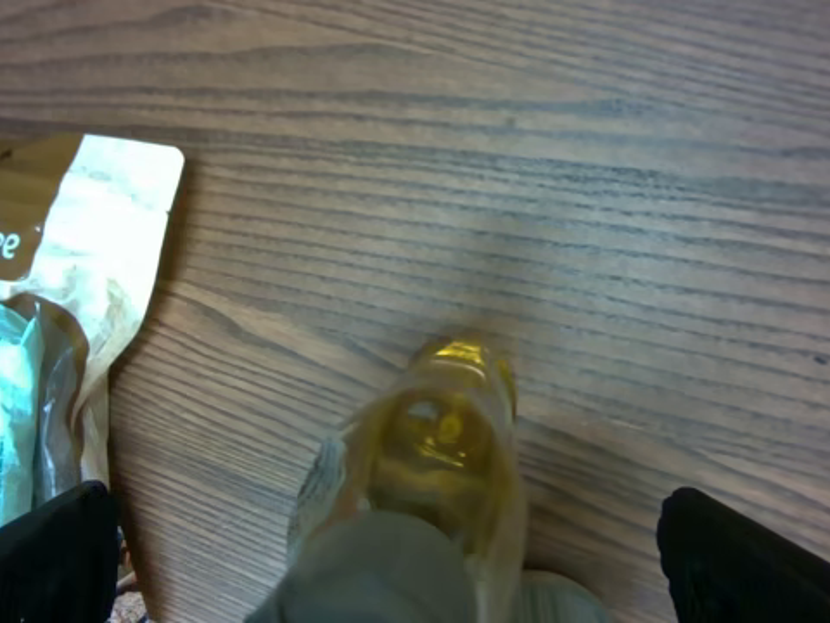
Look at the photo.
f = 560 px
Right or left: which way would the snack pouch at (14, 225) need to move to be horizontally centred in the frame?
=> Right
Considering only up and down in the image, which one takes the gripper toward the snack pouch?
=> Up
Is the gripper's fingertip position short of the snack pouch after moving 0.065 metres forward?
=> Yes
